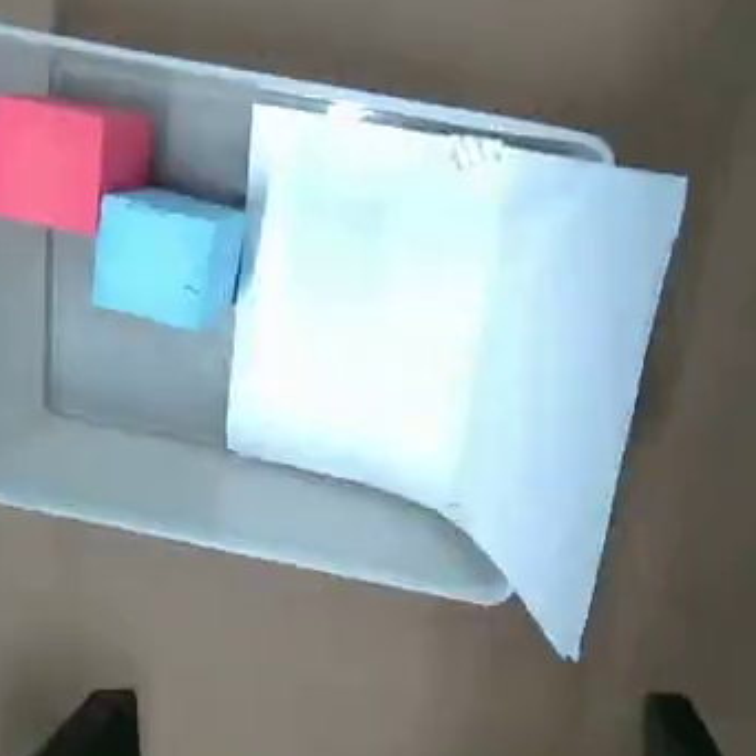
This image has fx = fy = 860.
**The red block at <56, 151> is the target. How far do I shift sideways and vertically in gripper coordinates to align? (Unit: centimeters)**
The sideways and vertical offset from the gripper's axis to the red block at <56, 151> is 19.2 cm left and 15.5 cm up.

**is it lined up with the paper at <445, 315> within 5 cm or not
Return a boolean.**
False

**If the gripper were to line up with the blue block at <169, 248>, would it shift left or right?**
Left.

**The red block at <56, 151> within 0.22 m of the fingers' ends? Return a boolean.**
False

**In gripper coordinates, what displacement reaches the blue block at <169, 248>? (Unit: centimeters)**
Move the gripper 13.8 cm left, 10.6 cm up and 30.3 cm forward.

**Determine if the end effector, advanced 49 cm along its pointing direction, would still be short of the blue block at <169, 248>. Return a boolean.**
False

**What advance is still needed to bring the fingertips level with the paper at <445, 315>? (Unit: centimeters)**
Around 35.6 cm to go.

